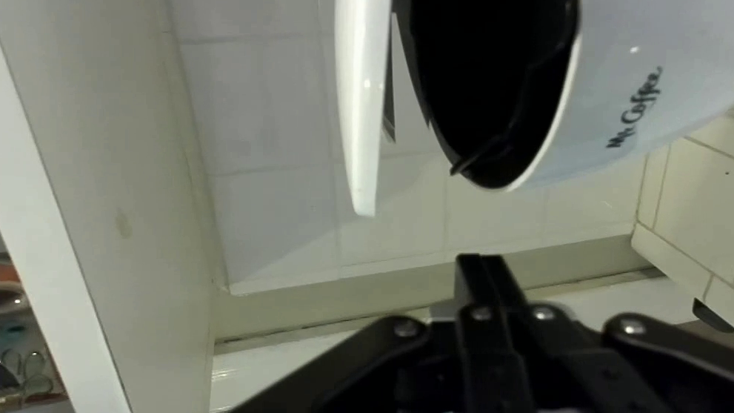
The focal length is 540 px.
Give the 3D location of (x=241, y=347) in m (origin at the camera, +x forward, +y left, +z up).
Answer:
(0.553, 0.127, -0.143)

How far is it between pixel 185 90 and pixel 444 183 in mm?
248

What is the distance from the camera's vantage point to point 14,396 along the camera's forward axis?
25.5 cm

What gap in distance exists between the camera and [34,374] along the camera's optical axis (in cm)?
25.3

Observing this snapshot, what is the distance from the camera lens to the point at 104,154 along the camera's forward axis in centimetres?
23.3

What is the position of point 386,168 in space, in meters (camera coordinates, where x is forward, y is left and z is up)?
(0.510, -0.019, 0.035)

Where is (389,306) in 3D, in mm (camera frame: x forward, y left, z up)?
(585, -24, -109)

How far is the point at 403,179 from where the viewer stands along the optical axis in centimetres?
51.8

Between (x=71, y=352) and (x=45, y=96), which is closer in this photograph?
(x=45, y=96)

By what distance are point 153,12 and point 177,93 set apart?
0.203ft

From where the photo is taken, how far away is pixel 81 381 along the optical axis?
0.682ft

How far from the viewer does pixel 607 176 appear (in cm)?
57.1

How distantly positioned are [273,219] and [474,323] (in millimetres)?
403

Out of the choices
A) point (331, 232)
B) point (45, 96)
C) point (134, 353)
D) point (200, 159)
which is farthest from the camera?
point (331, 232)

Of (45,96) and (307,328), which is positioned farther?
(307,328)

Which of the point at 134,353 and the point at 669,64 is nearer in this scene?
the point at 669,64

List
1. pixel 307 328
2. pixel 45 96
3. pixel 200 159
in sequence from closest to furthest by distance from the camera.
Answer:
pixel 45 96, pixel 200 159, pixel 307 328

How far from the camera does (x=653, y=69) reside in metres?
0.156

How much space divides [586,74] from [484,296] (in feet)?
0.226

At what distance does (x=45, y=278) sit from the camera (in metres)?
0.188

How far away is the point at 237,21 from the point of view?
430 millimetres

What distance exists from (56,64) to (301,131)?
28.8 centimetres

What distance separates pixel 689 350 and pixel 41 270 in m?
0.192
